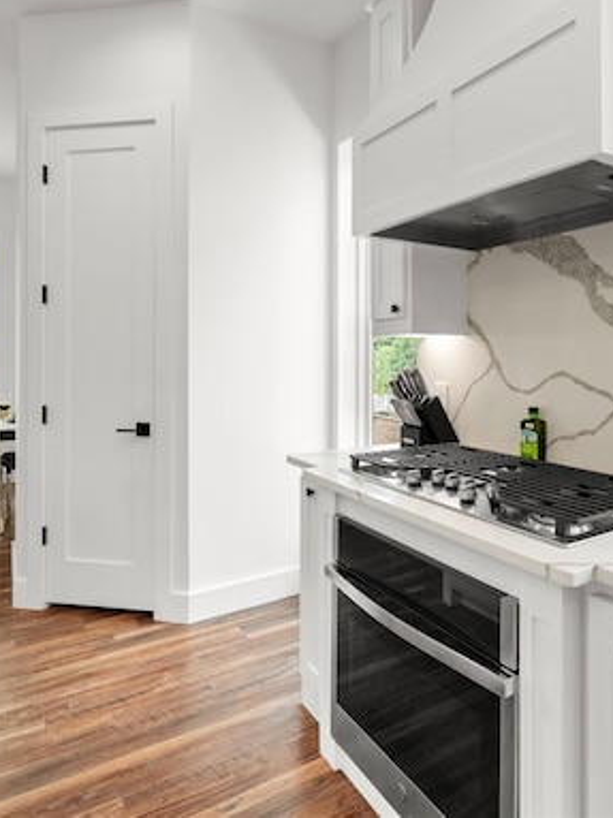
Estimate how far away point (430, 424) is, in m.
2.441
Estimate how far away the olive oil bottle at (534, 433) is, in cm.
207.4
